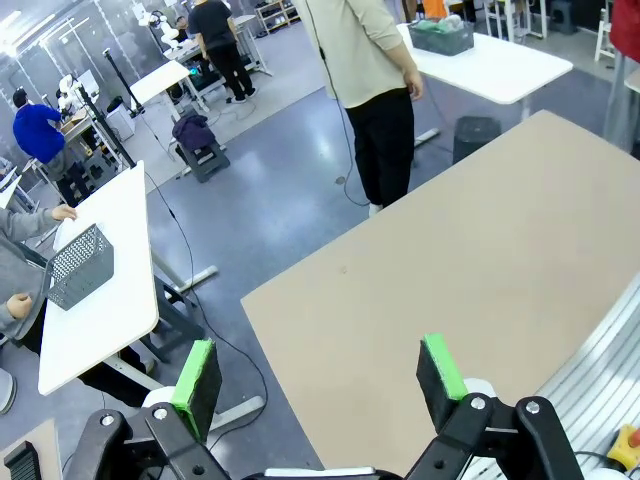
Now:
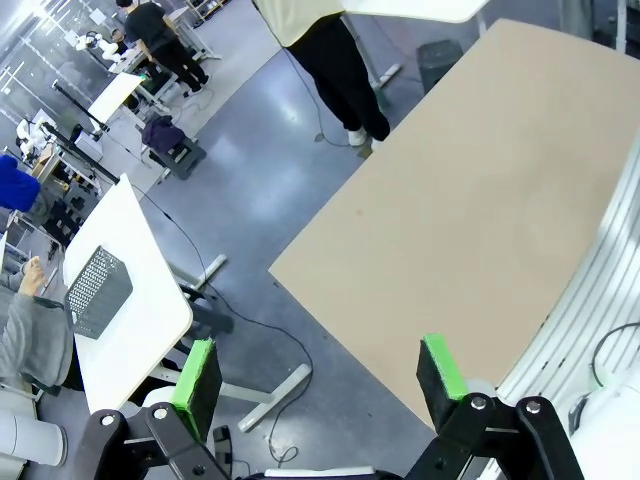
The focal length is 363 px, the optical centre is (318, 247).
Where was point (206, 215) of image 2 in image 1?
[211, 223]
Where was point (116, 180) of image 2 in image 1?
[132, 164]
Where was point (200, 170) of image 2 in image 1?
[219, 178]
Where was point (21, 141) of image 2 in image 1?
[61, 94]
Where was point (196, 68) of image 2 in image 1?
[245, 78]
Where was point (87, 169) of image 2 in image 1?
[114, 142]
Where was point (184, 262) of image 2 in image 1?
[176, 262]
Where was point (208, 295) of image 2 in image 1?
[189, 301]
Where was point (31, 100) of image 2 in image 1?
[83, 58]
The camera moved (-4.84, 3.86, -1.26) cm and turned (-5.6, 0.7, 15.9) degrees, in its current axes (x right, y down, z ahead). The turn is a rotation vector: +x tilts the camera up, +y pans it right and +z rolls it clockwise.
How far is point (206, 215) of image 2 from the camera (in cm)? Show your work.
Match in image 1: (211, 223)
Lens distortion: small
With the camera's turn undone = (211, 223) rotated by (5.6, -0.7, -15.9) degrees = (198, 219)
Disparity in x = 198 - 206 = -8 px, too small to triangulate
Estimated depth ≈ 267.3 cm
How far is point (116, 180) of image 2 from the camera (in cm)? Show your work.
Match in image 1: (132, 164)
Lens distortion: too large to triangulate
Estimated depth ≈ 171.8 cm
